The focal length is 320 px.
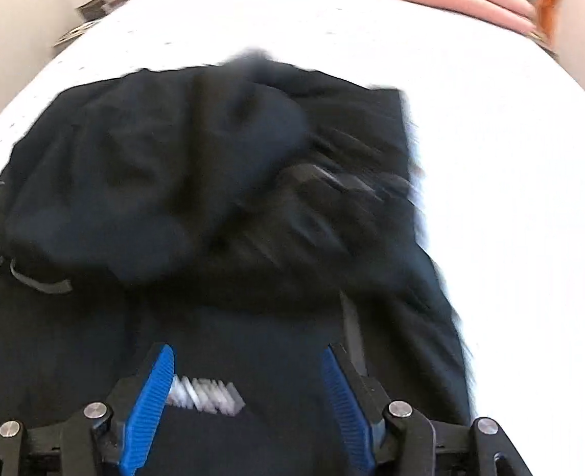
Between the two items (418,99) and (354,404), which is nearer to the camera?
(354,404)

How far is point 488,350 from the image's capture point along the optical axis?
21.9cm

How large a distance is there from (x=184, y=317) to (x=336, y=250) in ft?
0.410

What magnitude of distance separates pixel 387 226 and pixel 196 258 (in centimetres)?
12.8

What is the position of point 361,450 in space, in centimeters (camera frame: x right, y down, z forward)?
(2.0, 5.4, 6.7)

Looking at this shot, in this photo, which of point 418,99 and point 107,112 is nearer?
point 107,112

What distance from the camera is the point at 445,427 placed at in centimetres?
7.2

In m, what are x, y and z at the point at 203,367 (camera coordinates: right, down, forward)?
(-0.062, 0.093, 0.206)

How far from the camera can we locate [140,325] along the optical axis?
221 mm

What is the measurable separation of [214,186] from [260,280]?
0.226ft

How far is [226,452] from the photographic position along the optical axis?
17.1cm

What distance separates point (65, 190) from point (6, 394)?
0.209 m

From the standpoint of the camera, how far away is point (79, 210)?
185 millimetres

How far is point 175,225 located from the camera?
7.80 inches

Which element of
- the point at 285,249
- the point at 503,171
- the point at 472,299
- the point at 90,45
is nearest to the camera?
the point at 285,249

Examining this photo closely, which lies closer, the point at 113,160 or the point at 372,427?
the point at 372,427

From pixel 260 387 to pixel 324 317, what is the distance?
0.222 feet

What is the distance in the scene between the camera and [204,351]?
0.212 meters

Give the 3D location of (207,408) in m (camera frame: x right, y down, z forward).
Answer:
(-0.056, 0.117, 0.188)

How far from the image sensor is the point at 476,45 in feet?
2.015

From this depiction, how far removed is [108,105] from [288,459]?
0.313 meters

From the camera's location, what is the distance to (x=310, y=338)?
0.716ft

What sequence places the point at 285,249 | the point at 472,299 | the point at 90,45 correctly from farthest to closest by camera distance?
the point at 90,45 > the point at 472,299 > the point at 285,249
